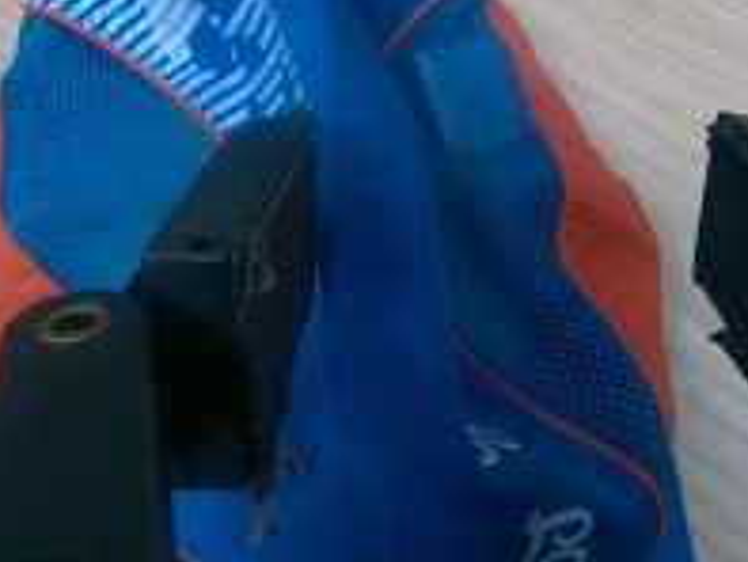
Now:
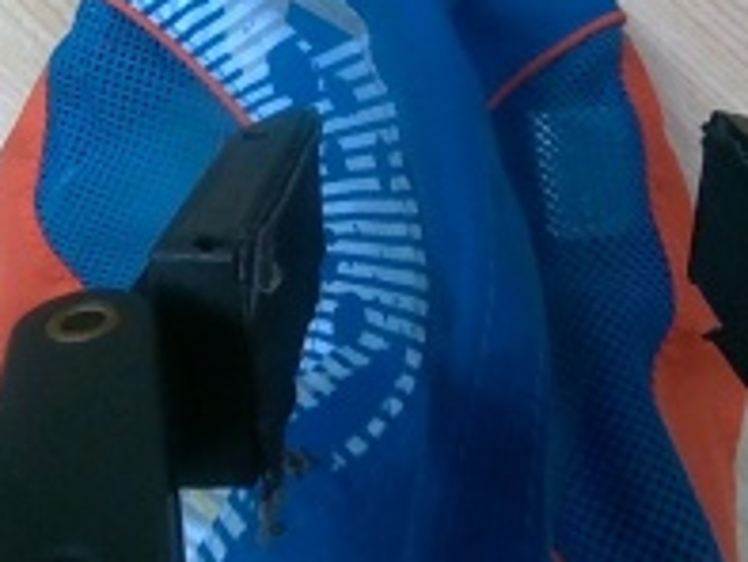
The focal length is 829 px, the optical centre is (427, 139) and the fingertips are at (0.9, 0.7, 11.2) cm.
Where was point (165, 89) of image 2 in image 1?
[103, 82]
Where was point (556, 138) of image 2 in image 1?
[439, 69]
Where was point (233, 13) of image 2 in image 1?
[154, 9]
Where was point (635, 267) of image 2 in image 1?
[525, 165]
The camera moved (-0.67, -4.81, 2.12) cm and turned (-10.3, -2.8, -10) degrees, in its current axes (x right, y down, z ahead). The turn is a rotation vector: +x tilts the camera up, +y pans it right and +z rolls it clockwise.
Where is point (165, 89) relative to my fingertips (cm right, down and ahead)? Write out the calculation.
Same point in image 1: (103, 82)
Lens distortion: small
With the camera's turn undone = (103, 82) rotated by (10.3, 2.8, 10) degrees = (166, -122)
Disparity in y = -122 - 89 = -211 px
Pixels from centre = -122 - 139 = -261 px
Depth = (focal length * move down - pixels from centre * move ahead) / disparity = (829 * (-4.81) - (-261) * 2.12) / (-211) = (-3987.49 - (-553.32)) / (-211) = -3434.17 / (-211) = 16.3 cm
Right of the camera = (x - centre x) * depth / focal length = (165 - 427) * 16.3 / 829 = -5.2 cm
Down from the camera = (y - centre y) * depth / focal length = (89 - 139) * 16.3 / 829 = -1.0 cm
From the fingertips = (right, down, depth) - fingertips = (-5.2, -1.0, 16.3) - (0.9, 0.7, 11.2) = (-6.1, -1.7, 5.1) cm
Between the fingers? no
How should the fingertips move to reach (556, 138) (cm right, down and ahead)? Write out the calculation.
Same point in image 1: (439, 69)
Lens distortion: small
With the camera's turn undone = (439, 69) rotated by (10.3, 2.8, 10) degrees = (506, -78)
Disparity in y = -78 - 138 = -216 px
Pixels from centre = -78 - 139 = -217 px
Depth = (focal length * move down - pixels from centre * move ahead) / disparity = (829 * (-4.81) - (-217) * 2.12) / (-216) = (-3987.49 - (-460.04)) / (-216) = -3527.45 / (-216) = 16.3 cm
Right of the camera = (x - centre x) * depth / focal length = (556 - 427) * 16.3 / 829 = 2.5 cm
Down from the camera = (y - centre y) * depth / focal length = (138 - 139) * 16.3 / 829 = 0.0 cm
From the fingertips = (right, down, depth) - fingertips = (2.5, 0.0, 16.3) - (0.9, 0.7, 11.2) = (1.6, -0.7, 5.1) cm
Between the fingers? no
